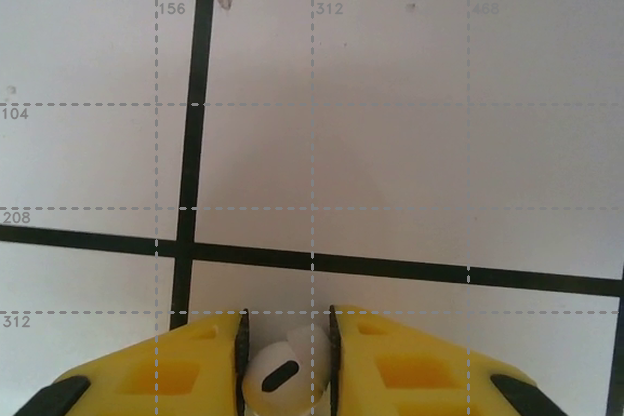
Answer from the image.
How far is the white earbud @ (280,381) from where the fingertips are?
Around 0.6 inches to the white earbud @ (280,381).

